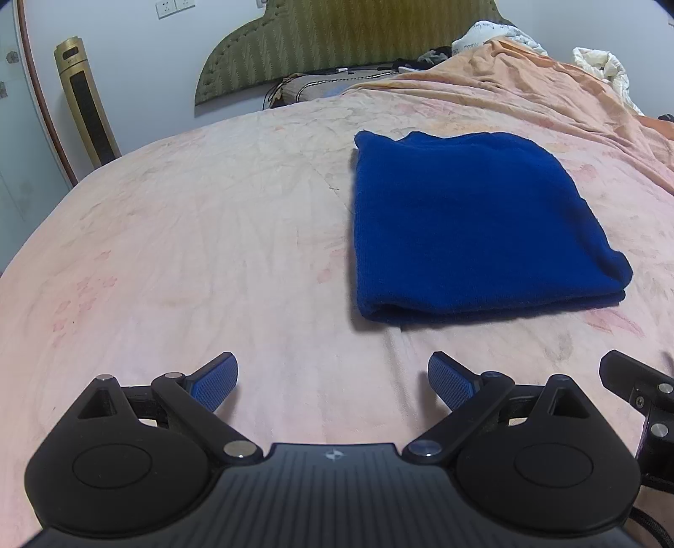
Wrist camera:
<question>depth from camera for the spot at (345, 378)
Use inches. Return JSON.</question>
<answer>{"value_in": 6.5}</answer>
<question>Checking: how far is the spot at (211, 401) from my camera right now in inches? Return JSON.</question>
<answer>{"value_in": 4.4}</answer>
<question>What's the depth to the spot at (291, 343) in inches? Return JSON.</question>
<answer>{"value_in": 7.4}</answer>
